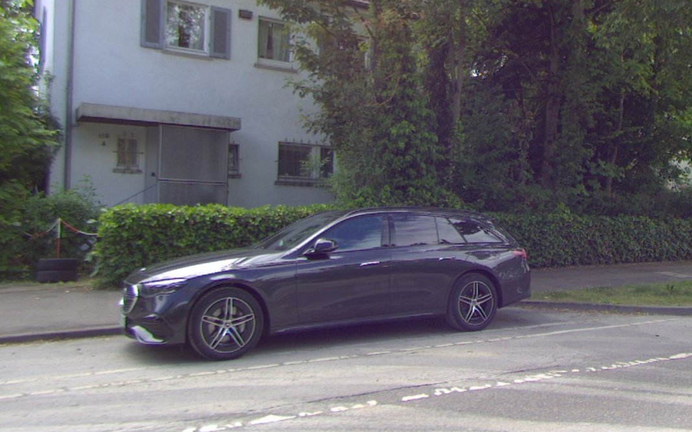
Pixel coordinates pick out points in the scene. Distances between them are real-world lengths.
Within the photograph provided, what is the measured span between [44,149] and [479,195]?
9196mm

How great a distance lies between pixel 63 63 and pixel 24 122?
6.05 feet

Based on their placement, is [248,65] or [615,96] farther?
[248,65]

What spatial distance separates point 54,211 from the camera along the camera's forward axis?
1272 centimetres

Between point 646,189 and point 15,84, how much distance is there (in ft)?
48.5

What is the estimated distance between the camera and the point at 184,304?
6.58 meters

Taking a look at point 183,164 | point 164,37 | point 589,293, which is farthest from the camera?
point 164,37

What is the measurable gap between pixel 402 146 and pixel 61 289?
608 cm

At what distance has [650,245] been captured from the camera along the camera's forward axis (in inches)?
589

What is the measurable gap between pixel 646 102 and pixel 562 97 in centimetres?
229

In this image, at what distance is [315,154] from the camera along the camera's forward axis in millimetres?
17591

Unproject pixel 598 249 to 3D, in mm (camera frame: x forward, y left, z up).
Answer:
(14278, -5919, -781)

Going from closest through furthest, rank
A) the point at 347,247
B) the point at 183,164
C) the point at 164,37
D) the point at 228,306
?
the point at 228,306 → the point at 347,247 → the point at 183,164 → the point at 164,37

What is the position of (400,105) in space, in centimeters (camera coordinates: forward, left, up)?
(1227, -106, 204)

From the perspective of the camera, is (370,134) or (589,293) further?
(370,134)

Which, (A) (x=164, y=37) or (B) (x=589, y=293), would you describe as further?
(A) (x=164, y=37)

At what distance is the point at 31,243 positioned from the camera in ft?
41.7

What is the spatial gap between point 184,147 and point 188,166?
440mm

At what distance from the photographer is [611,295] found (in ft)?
30.6

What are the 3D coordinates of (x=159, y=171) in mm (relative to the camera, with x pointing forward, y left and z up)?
(14796, 3958, 937)

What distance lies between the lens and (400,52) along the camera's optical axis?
12.1 m

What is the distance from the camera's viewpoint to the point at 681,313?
27.0 ft

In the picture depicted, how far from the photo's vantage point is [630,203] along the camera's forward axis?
14542 mm
